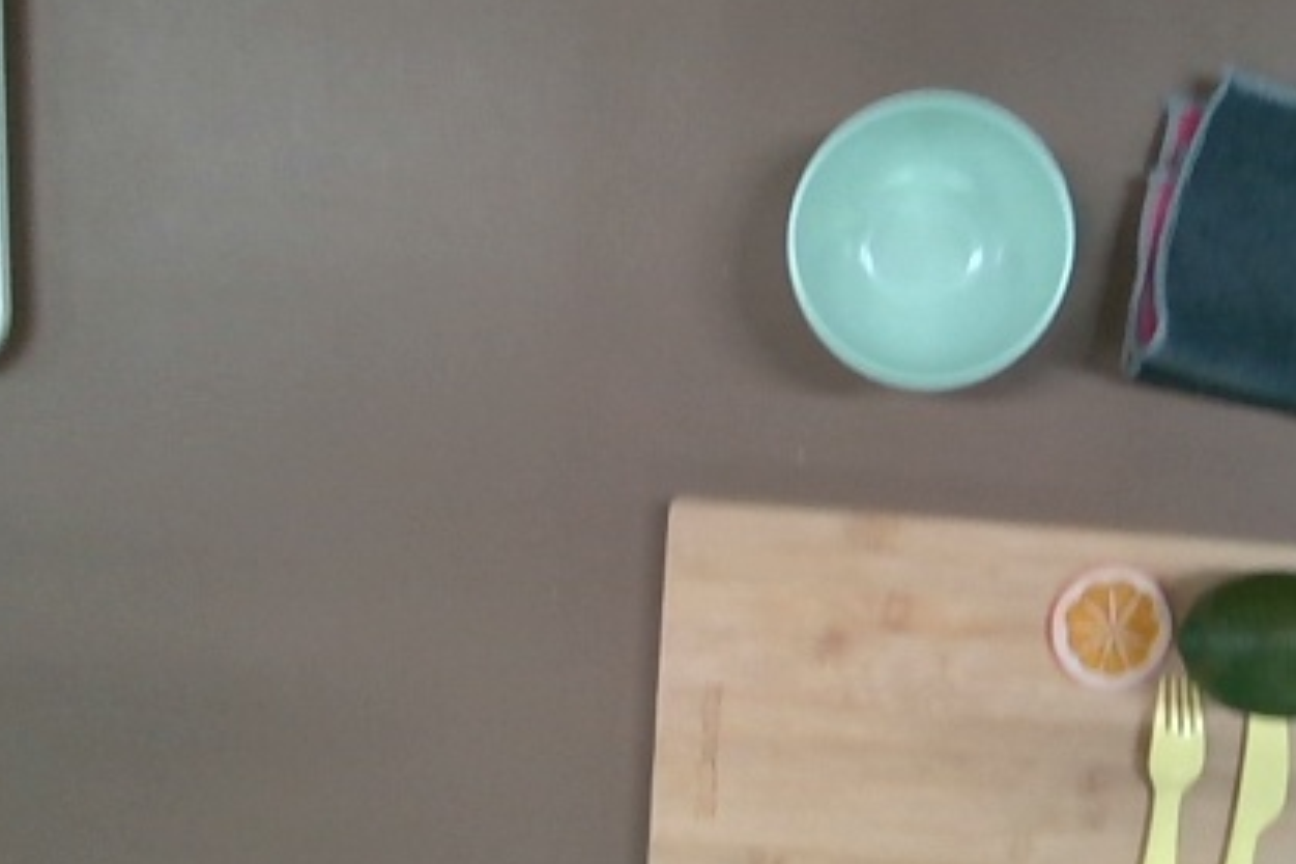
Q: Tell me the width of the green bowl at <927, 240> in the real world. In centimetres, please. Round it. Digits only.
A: 12
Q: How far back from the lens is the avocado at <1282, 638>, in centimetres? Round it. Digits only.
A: 51
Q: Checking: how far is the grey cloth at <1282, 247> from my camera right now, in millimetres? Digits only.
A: 534
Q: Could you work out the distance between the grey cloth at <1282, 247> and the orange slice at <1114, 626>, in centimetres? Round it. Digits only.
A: 19
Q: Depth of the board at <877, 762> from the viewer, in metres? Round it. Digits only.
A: 0.58
